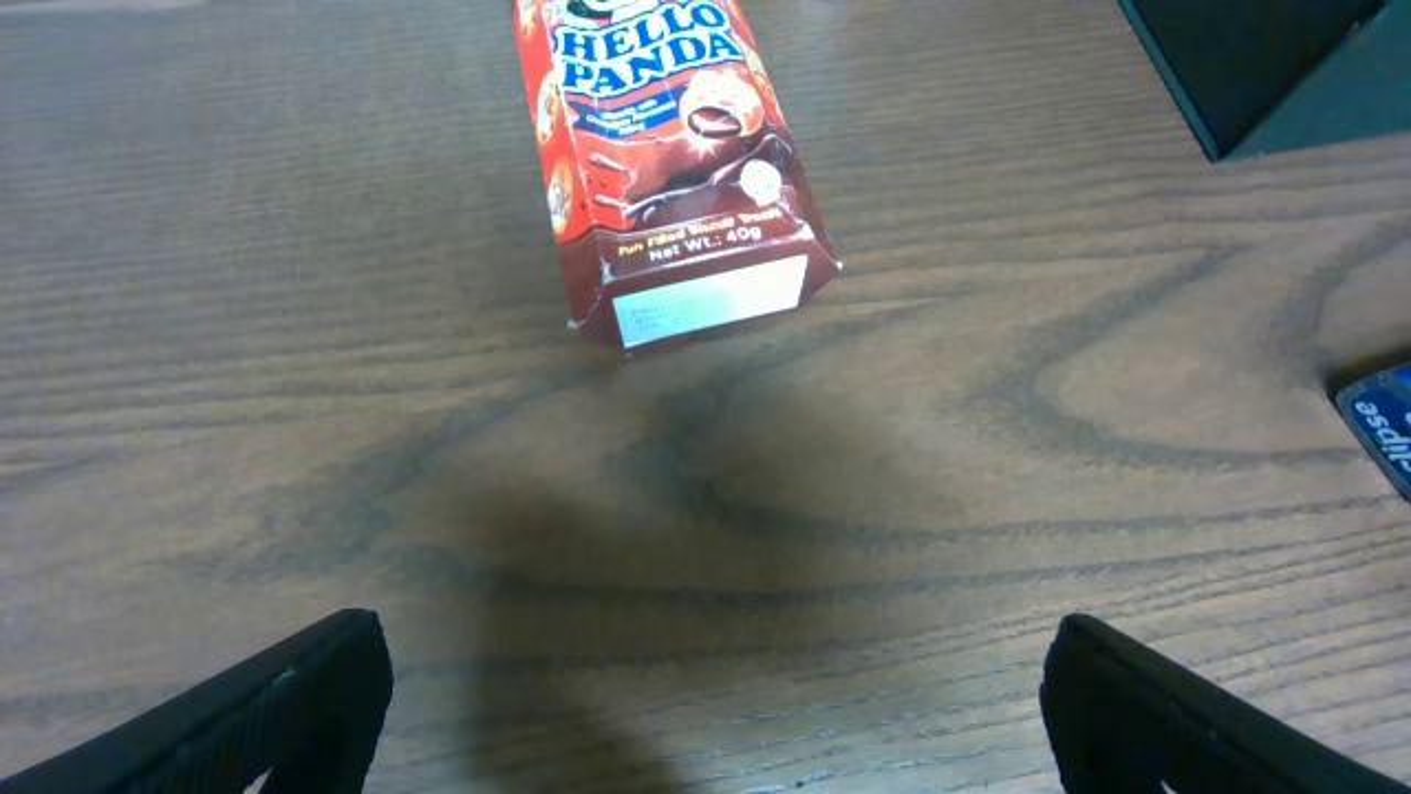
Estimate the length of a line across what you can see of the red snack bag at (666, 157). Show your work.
Real span ~ 7.1 cm
Edge pixels: (546, 181), (788, 134)
Span in the image = sqrt((788 - 546)**2 + (181 - 134)**2) = 247 px
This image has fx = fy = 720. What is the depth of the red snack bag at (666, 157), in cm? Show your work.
Depth = focal length * real span / span in the image = 720 * 7.1 / 247 = 20.7 cm
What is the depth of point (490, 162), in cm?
24.7
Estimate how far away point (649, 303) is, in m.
0.197
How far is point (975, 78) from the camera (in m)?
0.267
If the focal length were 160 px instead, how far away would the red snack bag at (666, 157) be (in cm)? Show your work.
Depth = focal length * real span / span in the image = 160 * 7.1 / 247 = 4.6 cm
